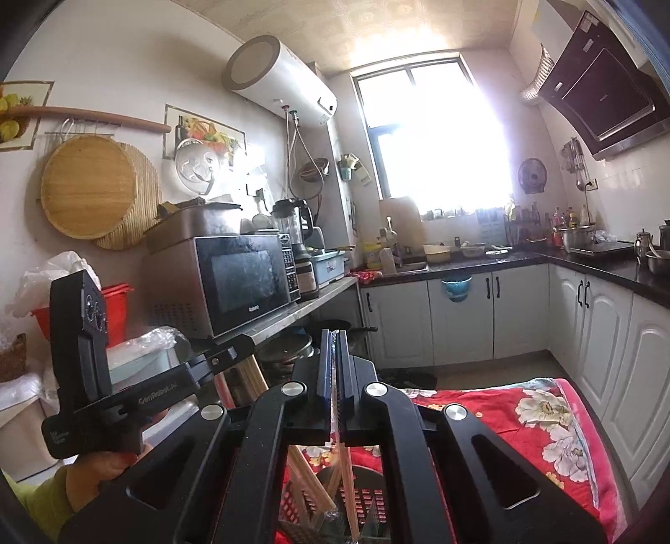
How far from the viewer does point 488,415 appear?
15.89 inches

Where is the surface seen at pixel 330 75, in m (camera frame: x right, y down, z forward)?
(-0.026, -1.961, 1.965)

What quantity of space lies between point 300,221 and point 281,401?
1.09 metres

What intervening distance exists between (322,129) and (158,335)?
188.0 cm

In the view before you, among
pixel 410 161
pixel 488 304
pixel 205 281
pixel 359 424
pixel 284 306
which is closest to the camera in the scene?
pixel 359 424

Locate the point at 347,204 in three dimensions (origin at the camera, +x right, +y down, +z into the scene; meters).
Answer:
(0.113, -0.545, 1.941)

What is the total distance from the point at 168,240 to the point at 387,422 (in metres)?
0.75

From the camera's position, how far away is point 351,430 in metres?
0.07

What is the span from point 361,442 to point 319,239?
1542 mm

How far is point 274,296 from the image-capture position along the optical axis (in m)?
0.85

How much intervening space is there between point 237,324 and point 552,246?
197.6 centimetres

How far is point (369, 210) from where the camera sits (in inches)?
81.17

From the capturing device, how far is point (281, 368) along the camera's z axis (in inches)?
34.82

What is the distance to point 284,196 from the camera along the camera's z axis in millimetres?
1653

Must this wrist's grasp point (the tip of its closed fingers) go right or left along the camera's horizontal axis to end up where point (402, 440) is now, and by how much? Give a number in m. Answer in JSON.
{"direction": "right", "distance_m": 0.017}

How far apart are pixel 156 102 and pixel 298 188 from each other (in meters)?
1.18

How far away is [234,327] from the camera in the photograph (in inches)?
25.72

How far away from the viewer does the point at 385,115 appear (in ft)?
6.58

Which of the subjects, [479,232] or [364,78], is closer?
[479,232]

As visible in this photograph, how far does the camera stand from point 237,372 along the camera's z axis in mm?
189

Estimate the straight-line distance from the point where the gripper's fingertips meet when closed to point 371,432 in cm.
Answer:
6.5

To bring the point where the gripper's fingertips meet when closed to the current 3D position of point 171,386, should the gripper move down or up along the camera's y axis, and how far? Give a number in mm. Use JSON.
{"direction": "down", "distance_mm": 21}

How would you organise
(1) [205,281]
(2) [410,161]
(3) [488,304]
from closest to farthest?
1. (1) [205,281]
2. (3) [488,304]
3. (2) [410,161]

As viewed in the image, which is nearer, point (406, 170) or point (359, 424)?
point (359, 424)

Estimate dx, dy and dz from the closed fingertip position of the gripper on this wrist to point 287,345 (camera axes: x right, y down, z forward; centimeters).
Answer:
(-18.5, 24.6, 87.0)

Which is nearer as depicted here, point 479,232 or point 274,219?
point 274,219

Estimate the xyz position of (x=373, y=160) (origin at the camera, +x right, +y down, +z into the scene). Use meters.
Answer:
(0.345, -0.974, 2.021)
